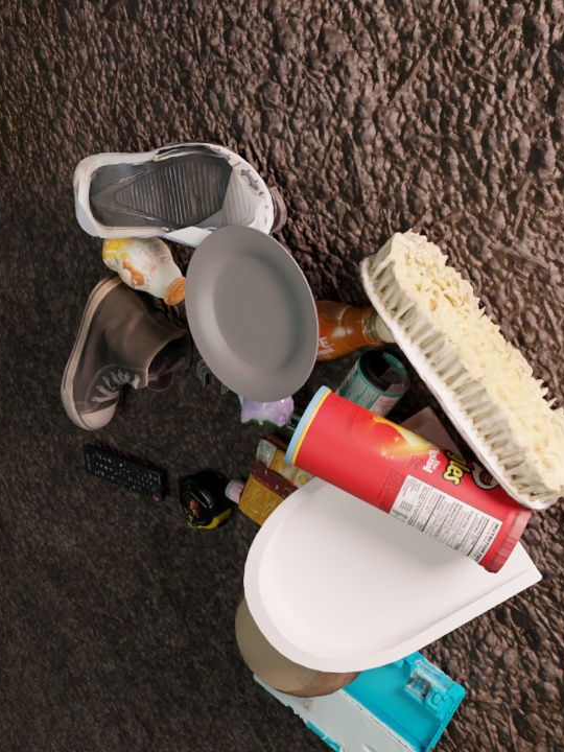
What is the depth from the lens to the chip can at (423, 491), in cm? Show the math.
Edges: (300, 417), (520, 537)
True span parallel to the image plane ≈ 22.7 cm
Span in the image = √((520 - 300)² + (537 - 417)²) = 251 px
Focal length ≈ 960 px
Depth = focal length · true span / span in the image = 960 · 22.7 / 251 = 86.8 cm
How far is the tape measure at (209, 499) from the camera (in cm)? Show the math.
Edges: (206, 469), (206, 529)
True span parallel to the image plane ≈ 7.4 cm
Span in the image = 529 - 469 = 60 px
Depth = focal length · true span / span in the image = 960 · 7.4 / 60 = 118.4 cm
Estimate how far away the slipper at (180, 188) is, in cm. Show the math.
Edges: (76, 219), (277, 195)
True span parallel to the image plane ≈ 21.1 cm
Span in the image = √((277 - 76)² + (219 - 195)²) = 202 px
Depth = focal length · true span / span in the image = 960 · 21.1 / 202 = 100.3 cm
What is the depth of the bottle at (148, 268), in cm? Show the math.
Edges: (103, 243), (185, 282)
True span parallel to the image plane ≈ 10.2 cm
Span in the image = √((185 - 103)² + (282 - 243)²) = 91 px
Depth = focal length · true span / span in the image = 960 · 10.2 / 91 = 107.6 cm
